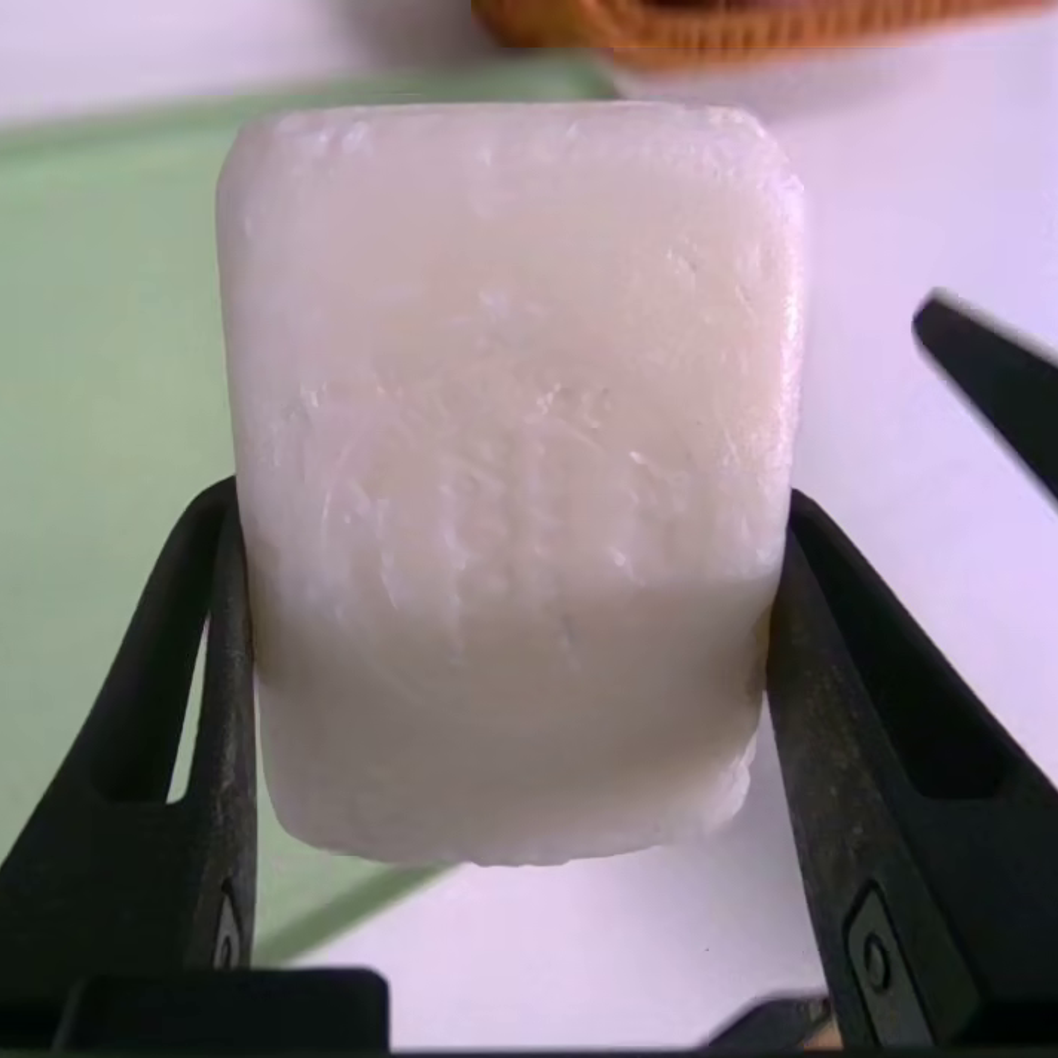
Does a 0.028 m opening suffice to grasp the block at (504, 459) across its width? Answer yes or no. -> No
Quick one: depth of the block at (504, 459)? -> 9.6 cm
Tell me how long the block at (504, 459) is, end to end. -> 8.2 cm
